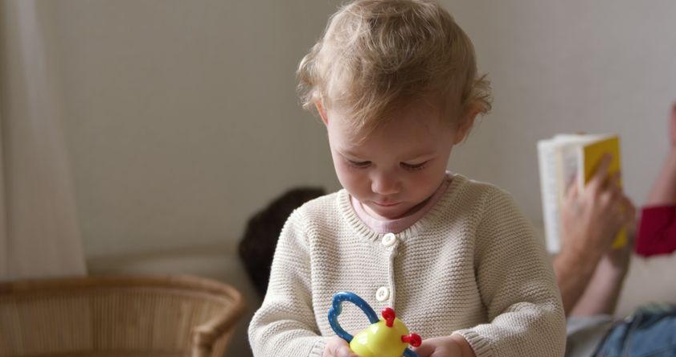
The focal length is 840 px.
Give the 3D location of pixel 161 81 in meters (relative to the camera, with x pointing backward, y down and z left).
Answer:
(-2.30, -0.26, 0.48)

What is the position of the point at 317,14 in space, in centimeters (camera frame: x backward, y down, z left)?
(-270, -52, 6)

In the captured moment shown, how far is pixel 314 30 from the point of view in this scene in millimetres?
2715

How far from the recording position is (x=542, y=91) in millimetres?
2412

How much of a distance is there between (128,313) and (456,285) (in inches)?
45.5

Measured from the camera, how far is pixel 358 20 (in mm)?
871

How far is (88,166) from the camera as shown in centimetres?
216

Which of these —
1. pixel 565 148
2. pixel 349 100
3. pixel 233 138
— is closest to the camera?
pixel 349 100

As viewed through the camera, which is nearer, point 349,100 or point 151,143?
point 349,100

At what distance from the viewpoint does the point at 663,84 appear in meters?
2.22

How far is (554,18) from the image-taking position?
236cm

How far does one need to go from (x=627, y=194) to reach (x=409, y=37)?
1674 mm

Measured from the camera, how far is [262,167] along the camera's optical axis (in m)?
2.61

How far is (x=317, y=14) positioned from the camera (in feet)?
8.87

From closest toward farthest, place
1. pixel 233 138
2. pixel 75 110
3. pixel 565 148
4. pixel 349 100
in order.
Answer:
pixel 349 100
pixel 565 148
pixel 75 110
pixel 233 138

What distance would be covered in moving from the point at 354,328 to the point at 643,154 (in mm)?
1592

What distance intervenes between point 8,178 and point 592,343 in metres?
1.26

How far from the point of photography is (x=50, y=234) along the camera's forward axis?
187 cm

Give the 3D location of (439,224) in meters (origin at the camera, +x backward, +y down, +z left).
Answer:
(-0.94, 0.05, -0.11)

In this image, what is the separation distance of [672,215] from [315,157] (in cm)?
116

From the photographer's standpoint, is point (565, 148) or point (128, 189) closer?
point (565, 148)

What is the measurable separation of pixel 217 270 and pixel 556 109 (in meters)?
1.07

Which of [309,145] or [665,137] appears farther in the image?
[309,145]
